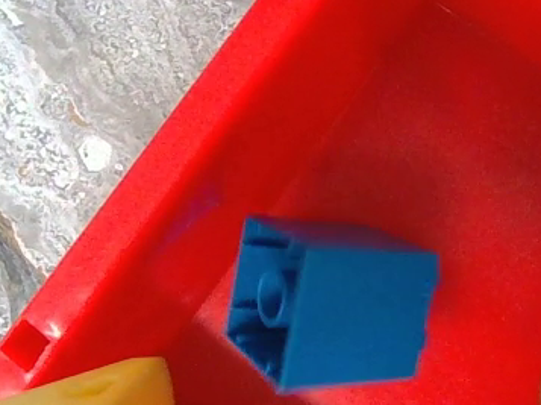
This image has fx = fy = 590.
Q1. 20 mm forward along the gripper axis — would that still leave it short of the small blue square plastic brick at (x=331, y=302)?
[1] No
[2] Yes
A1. [2] Yes

